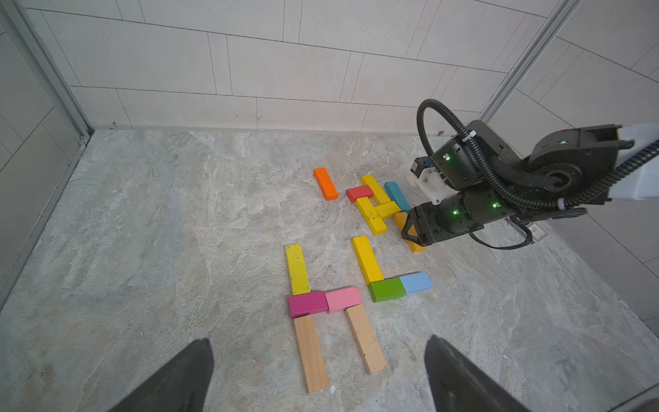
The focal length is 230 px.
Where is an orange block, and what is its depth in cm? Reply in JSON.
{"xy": [328, 189], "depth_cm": 51.4}
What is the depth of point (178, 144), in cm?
52.5
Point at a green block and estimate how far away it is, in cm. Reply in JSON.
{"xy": [388, 289], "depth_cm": 39.6}
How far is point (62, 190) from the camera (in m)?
0.432
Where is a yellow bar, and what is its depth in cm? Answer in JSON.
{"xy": [293, 249], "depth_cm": 40.7}
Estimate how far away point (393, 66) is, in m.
0.602
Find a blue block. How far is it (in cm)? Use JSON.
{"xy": [417, 282], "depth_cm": 41.7}
